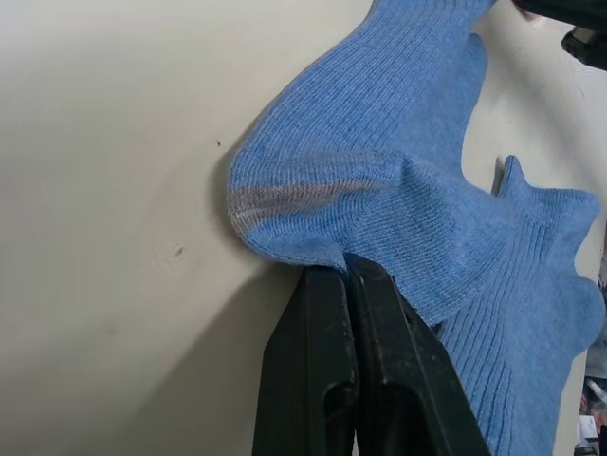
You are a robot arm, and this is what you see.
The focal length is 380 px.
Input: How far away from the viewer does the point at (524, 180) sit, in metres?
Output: Roughly 0.179 metres.
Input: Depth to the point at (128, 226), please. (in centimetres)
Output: It's about 7.6 centimetres away.
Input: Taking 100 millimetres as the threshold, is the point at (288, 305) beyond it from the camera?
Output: no
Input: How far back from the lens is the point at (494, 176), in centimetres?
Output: I'd say 18.3 centimetres.
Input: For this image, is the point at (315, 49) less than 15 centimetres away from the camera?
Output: yes
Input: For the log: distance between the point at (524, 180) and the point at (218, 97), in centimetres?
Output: 15.4 centimetres or so.
